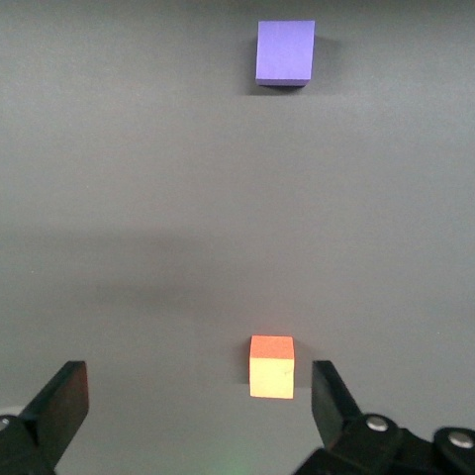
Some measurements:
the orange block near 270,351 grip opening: 6.0 centimetres
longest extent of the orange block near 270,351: 8.5 centimetres
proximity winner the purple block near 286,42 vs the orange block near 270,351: the purple block
